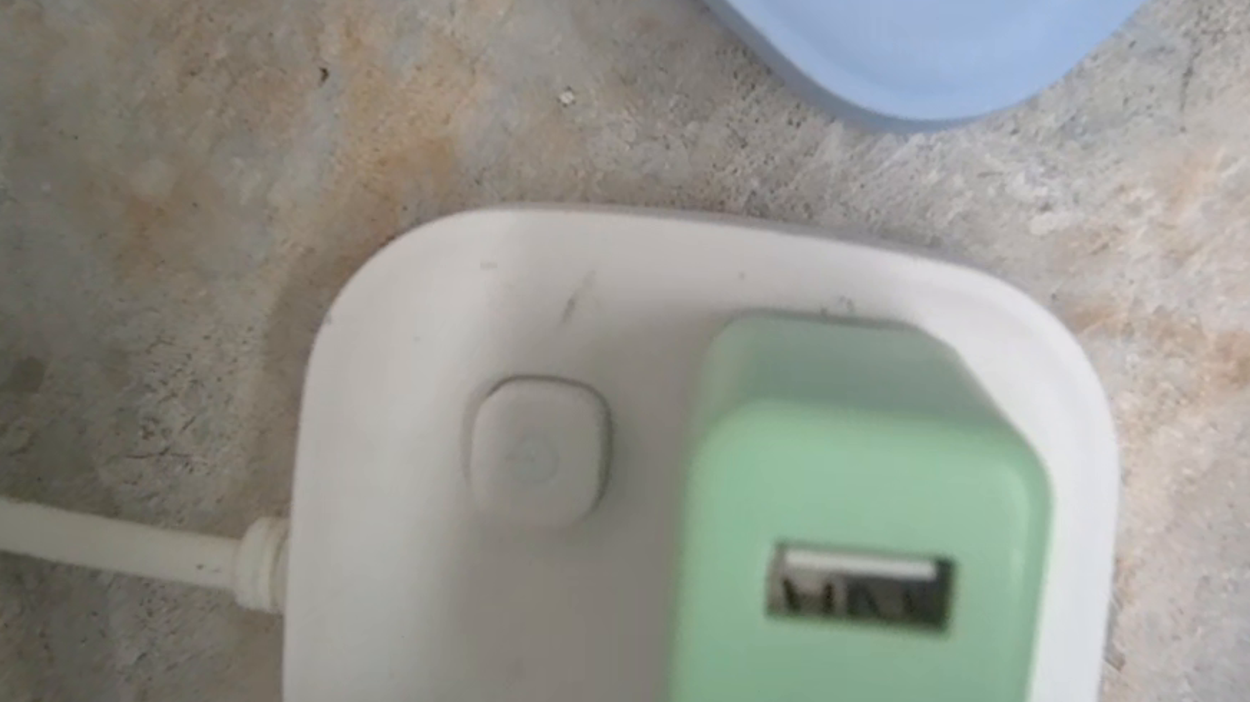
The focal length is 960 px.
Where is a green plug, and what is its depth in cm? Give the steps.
Location: (863, 527)
Edges: (672, 638), (1030, 675)
Apparent size = √((1030 − 672)² + (675 − 638)²) = 360 px
Actual size ≈ 2.5 cm
Distance = focal length × actual size ÷ apparent size = 960 × 2.5 ÷ 360 = 6.7 cm
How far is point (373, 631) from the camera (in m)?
0.12
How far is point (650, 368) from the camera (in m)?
0.11
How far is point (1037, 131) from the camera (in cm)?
13.5
